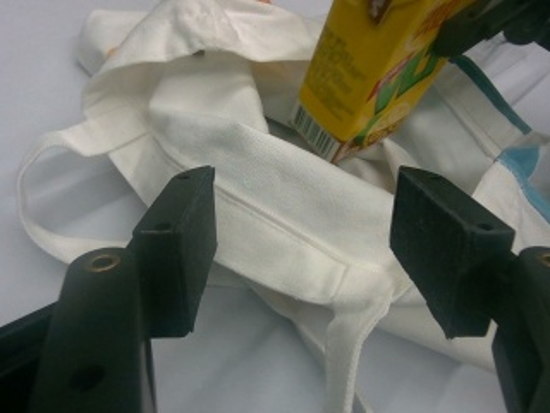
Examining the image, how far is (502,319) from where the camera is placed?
0.074m

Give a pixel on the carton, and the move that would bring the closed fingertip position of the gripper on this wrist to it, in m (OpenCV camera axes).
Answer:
[372, 73], offset (0.041, -0.060, 0.073)

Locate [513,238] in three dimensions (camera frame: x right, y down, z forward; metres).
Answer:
(0.049, 0.007, 0.076)

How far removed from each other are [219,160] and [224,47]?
6.9cm

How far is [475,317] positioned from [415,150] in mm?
225

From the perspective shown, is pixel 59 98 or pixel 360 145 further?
pixel 59 98

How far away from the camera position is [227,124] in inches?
6.88

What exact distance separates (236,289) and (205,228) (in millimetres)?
129

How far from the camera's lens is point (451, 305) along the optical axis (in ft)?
0.267

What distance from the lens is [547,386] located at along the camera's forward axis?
0.188 feet

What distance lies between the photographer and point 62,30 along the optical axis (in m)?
0.322

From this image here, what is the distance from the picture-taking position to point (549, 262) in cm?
7.1

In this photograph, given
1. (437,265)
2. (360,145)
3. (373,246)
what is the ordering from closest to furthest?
(437,265) → (373,246) → (360,145)

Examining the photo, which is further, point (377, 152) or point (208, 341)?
point (377, 152)

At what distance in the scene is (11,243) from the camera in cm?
20.3

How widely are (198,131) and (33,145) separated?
137mm

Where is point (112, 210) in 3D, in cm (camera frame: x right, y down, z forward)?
(-10.0, 0.3, 23.0)

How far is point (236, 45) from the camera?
208 mm
